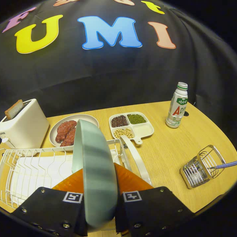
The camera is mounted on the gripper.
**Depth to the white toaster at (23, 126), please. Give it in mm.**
Its depth is about 241 millimeters.

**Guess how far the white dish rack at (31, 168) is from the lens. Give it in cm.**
The white dish rack at (31, 168) sits about 22.3 centimeters away.

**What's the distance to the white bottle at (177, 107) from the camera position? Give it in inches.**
13.8 inches, roughly.

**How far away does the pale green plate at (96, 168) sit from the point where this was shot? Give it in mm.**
That's 80 millimeters.

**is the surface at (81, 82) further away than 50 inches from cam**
No.

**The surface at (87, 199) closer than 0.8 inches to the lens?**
No.

